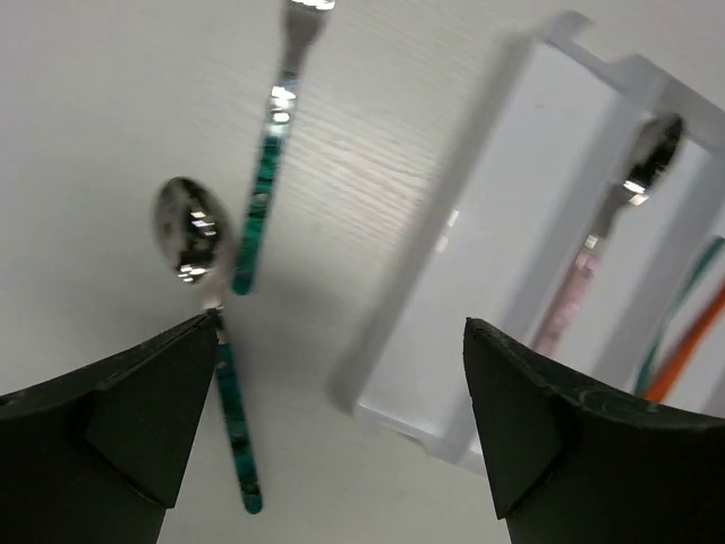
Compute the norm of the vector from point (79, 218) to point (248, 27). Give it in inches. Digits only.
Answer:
5.5
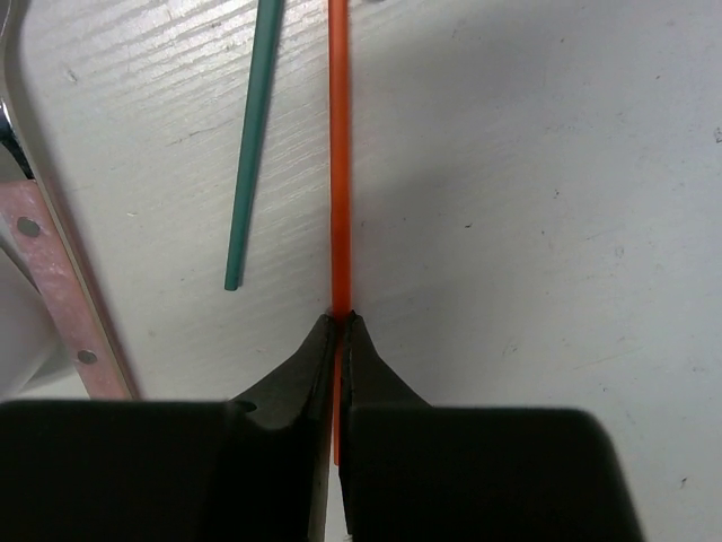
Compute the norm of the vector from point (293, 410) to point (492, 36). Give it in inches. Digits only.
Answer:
4.0
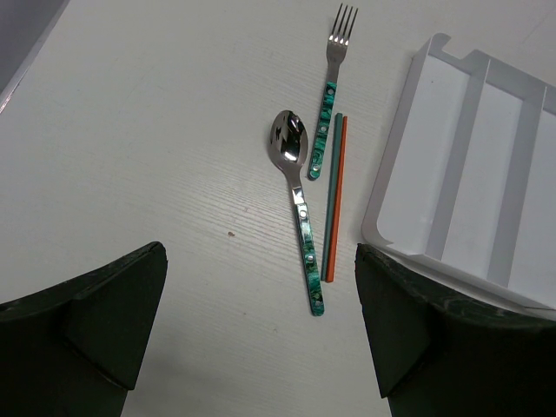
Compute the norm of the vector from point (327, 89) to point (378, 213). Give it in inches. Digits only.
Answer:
6.0
